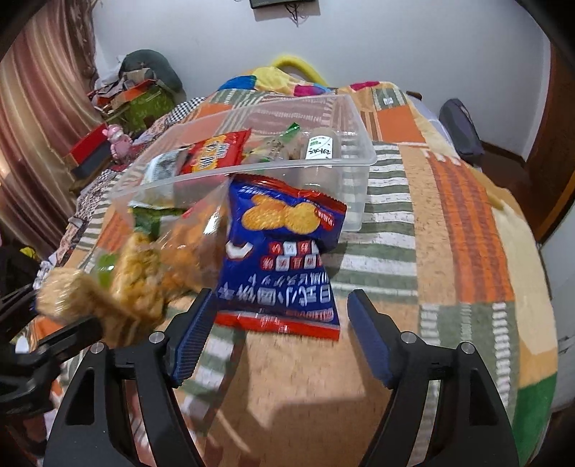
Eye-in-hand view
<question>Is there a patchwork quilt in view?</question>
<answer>Yes.</answer>
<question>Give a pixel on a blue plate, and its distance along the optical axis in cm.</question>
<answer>The camera can't see the blue plate from here.</answer>
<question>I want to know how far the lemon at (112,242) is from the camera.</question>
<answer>I can't see the lemon here.</answer>
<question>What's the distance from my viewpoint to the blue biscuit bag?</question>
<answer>Close to 12.3 centimetres.</answer>
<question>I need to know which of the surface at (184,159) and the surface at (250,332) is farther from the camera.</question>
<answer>The surface at (184,159) is farther.</answer>
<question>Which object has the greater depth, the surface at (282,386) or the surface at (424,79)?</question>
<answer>Looks like the surface at (424,79).</answer>
